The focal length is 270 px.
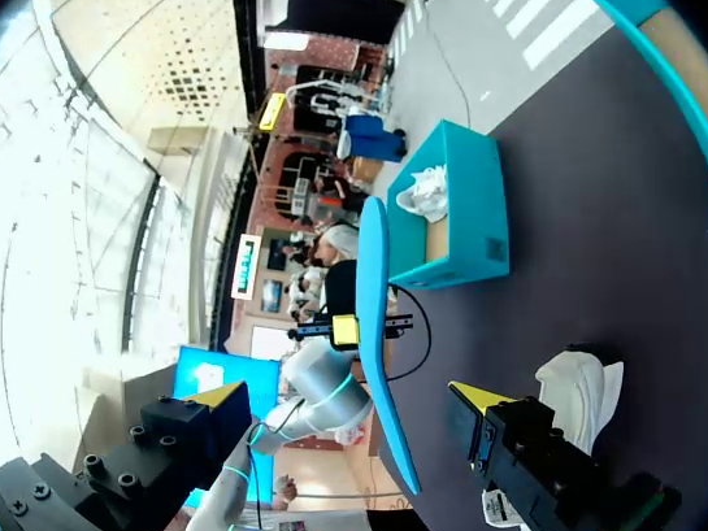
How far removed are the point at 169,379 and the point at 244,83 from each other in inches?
279.58

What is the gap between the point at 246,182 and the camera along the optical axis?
6750 mm

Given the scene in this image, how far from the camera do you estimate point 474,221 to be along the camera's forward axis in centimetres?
43.9

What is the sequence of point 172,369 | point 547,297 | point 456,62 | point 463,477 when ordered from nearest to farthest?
point 547,297 → point 463,477 → point 456,62 → point 172,369

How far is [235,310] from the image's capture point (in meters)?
6.569

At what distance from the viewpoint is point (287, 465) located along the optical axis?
3388mm

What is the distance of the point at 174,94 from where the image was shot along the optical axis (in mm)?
4134

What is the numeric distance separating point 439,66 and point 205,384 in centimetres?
375.8

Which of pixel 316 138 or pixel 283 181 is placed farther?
pixel 283 181

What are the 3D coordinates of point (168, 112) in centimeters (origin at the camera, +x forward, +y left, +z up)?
(443.1, 414.7, 360.4)

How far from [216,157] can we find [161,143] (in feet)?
4.802

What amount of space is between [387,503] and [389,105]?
6.008m

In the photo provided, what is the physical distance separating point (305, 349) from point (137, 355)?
238.64 inches

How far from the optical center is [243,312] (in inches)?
259.98

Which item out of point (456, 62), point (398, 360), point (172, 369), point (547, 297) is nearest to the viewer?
point (547, 297)

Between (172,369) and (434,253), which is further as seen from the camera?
(172,369)

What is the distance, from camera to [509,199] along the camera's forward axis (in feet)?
1.511

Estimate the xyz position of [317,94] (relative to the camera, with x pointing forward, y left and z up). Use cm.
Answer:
(461.1, 68.8, 340.2)

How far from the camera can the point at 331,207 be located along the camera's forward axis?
520.9 cm

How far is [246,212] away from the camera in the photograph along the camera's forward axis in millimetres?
6817

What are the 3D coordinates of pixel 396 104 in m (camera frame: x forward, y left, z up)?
(4.030, -0.730, 2.741)

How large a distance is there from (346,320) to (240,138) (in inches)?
294.26

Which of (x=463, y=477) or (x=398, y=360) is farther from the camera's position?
(x=398, y=360)
